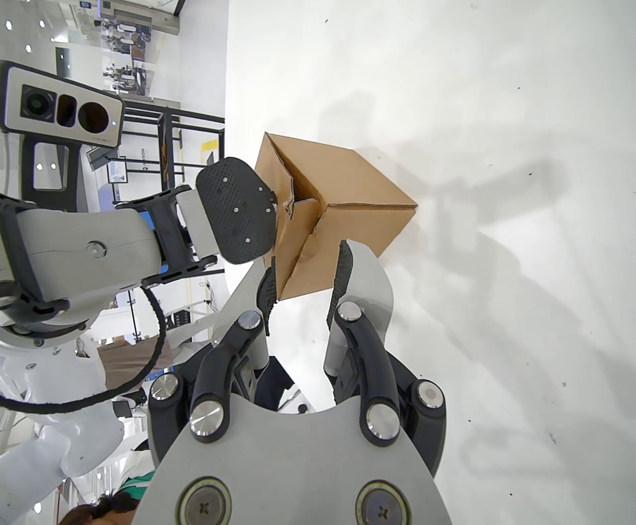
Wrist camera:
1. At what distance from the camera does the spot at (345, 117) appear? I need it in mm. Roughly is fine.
Looks like 196 millimetres.
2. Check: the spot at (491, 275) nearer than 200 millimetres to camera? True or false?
true
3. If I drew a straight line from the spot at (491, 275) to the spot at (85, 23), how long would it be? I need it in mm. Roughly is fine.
Somewhere around 5815 millimetres.
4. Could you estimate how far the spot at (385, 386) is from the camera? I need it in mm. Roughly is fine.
61 millimetres or so.
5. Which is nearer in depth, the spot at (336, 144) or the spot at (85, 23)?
Going with the spot at (336, 144).
